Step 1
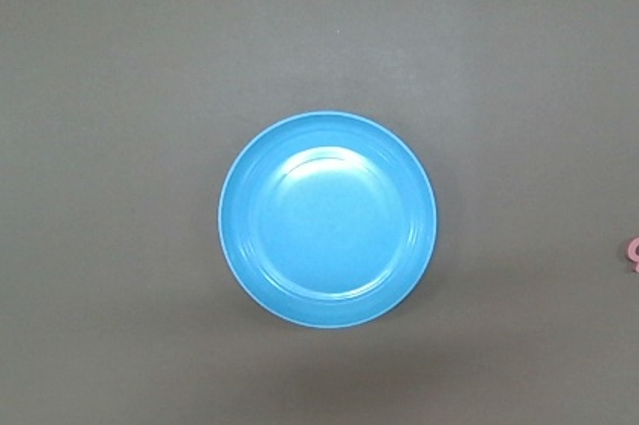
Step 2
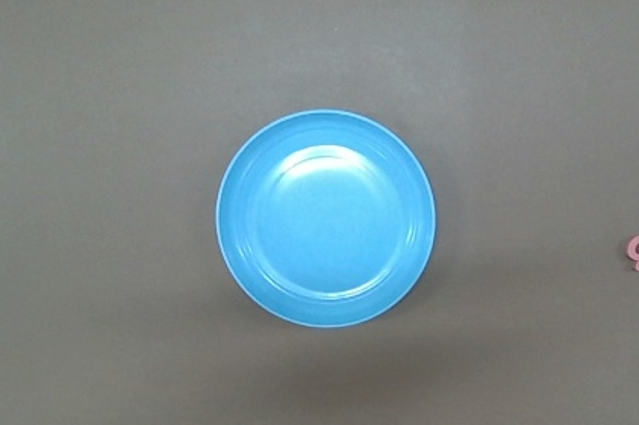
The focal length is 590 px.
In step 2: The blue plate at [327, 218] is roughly 198mm across.
